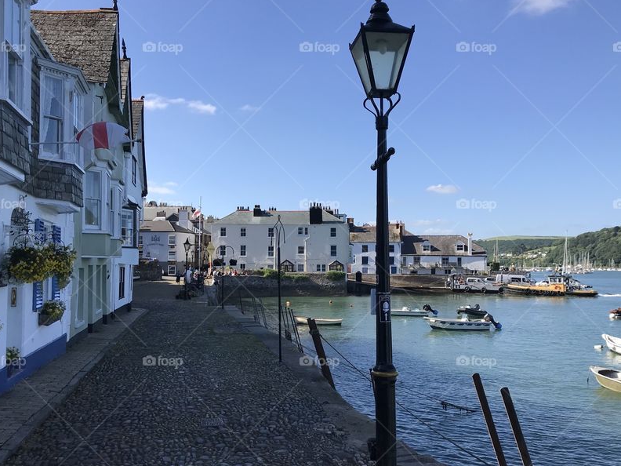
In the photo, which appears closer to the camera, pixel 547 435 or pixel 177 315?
pixel 547 435

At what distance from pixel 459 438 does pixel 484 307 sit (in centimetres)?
5347

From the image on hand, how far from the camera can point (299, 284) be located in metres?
75.3

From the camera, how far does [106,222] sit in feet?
63.3

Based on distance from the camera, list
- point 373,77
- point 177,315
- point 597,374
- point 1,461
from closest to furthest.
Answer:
1. point 373,77
2. point 1,461
3. point 597,374
4. point 177,315

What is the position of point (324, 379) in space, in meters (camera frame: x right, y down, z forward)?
(0.35, 3.78, 13.84)

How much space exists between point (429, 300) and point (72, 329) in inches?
2403

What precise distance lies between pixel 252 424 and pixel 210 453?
5.24ft

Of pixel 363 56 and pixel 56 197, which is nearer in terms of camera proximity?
pixel 363 56

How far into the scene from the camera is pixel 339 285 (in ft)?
248

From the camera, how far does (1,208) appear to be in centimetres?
1007

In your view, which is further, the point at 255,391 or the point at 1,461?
the point at 255,391

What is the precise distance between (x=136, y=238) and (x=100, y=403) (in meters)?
23.6

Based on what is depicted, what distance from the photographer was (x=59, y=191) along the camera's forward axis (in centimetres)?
1261

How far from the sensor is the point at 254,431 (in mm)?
8644

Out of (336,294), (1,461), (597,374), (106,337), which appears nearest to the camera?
(1,461)

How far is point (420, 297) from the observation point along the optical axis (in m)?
76.3

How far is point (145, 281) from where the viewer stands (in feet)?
196

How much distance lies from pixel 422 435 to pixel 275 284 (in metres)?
59.9

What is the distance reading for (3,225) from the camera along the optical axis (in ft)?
33.7

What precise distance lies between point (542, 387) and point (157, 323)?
1667cm

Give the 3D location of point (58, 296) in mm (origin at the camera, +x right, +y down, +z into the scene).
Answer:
(-6677, 1695, 14198)

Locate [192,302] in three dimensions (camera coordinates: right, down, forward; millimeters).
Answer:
(-7875, 4639, 35858)
